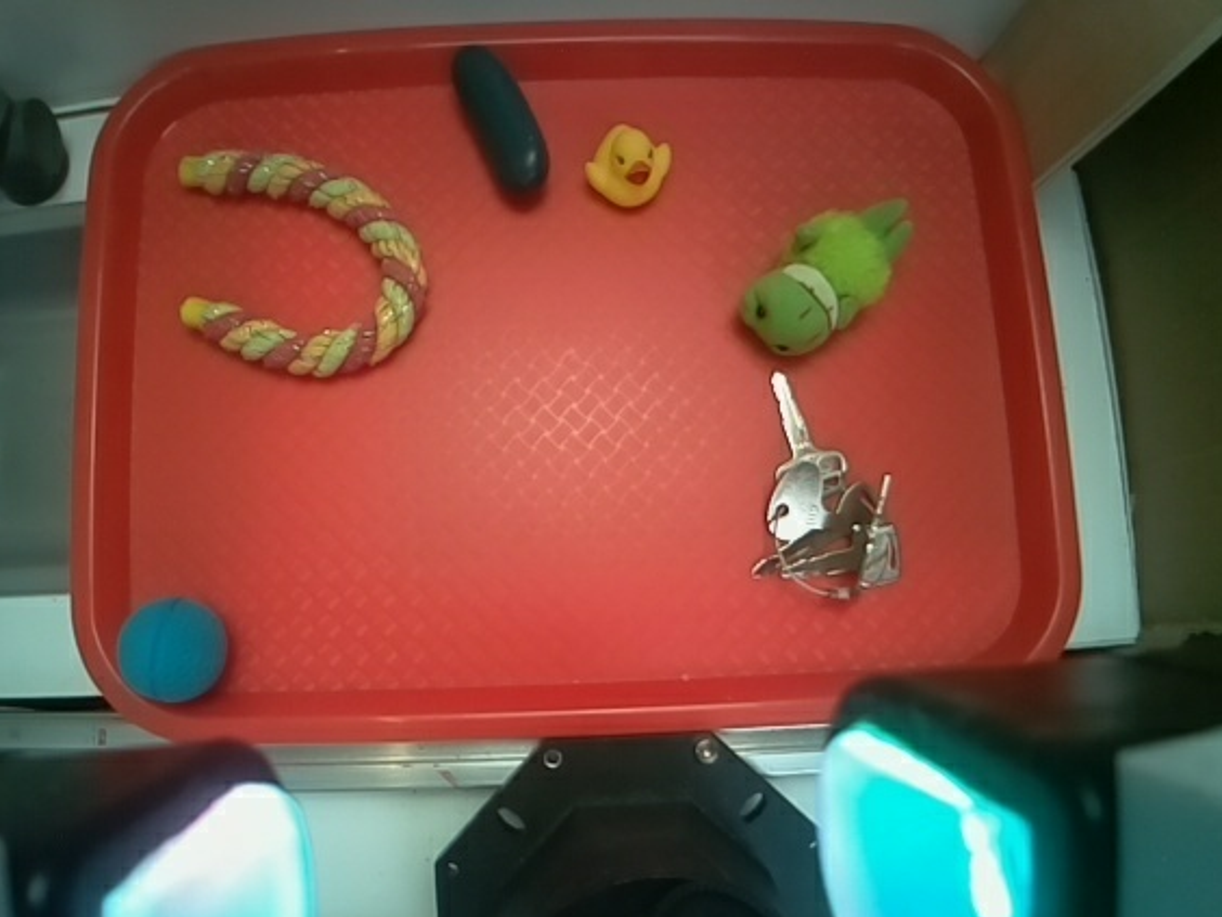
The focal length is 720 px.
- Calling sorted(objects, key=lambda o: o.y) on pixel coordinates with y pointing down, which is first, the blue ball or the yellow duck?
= the yellow duck
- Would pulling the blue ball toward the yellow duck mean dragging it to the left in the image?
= no
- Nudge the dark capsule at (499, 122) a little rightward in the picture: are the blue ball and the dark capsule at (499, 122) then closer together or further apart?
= further apart
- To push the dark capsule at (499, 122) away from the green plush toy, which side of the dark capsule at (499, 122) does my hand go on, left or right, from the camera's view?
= right
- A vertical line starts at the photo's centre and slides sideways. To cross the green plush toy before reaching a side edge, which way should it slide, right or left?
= right
